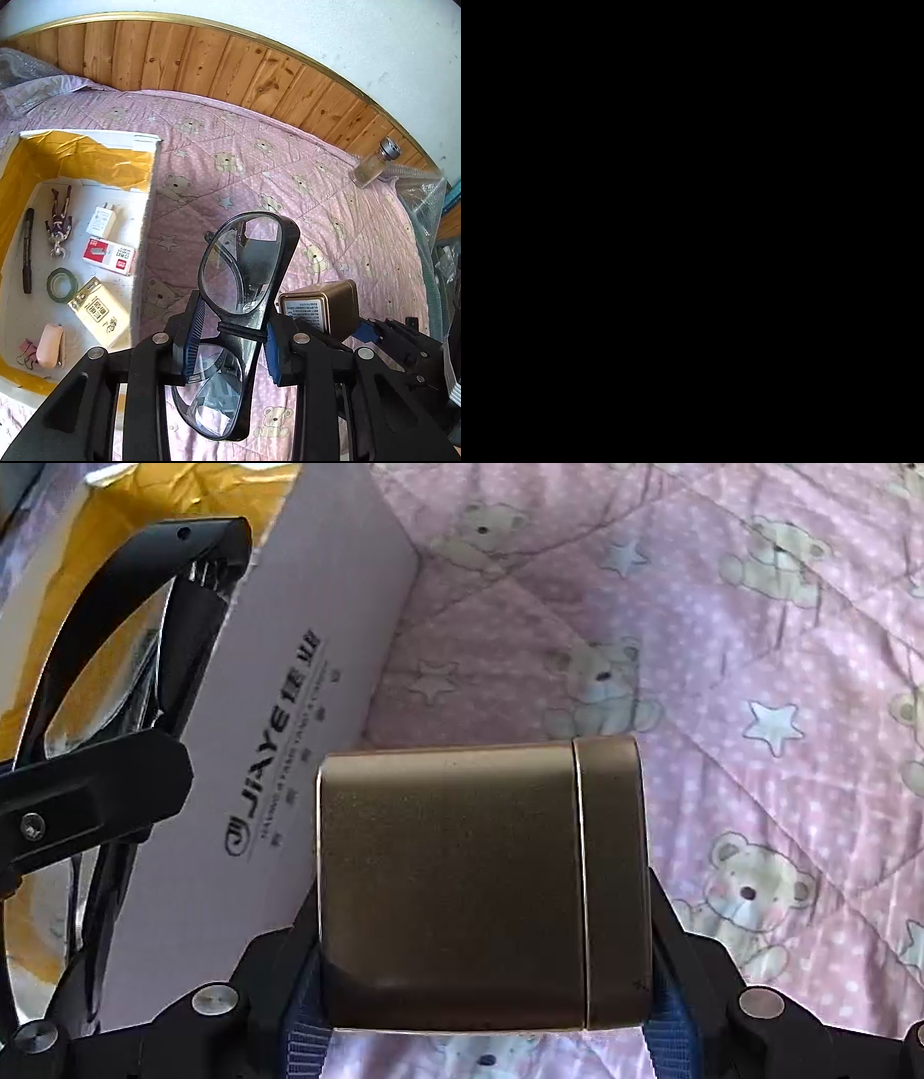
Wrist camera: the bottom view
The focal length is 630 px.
I'd like to know the width of the bronze metal tin at (480, 888).
(A) 5 cm
(B) 8 cm
A
How long would a straight line from the box at (287, 736) to the bronze metal tin at (480, 888) be?
(A) 20 cm
(B) 13 cm
(C) 8 cm
(D) 5 cm
A
The box at (287, 736) or the bronze metal tin at (480, 888): which one is nearer the camera?
(A) the bronze metal tin
(B) the box
A
